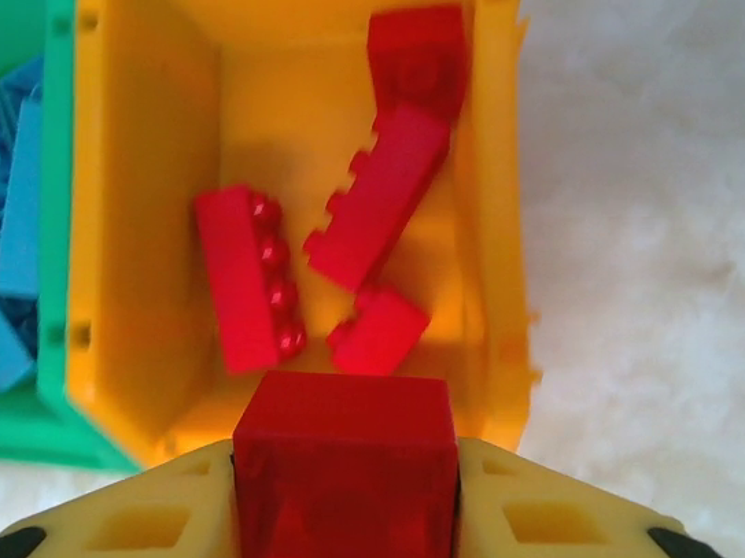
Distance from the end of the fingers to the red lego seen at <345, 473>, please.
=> 1.9 cm
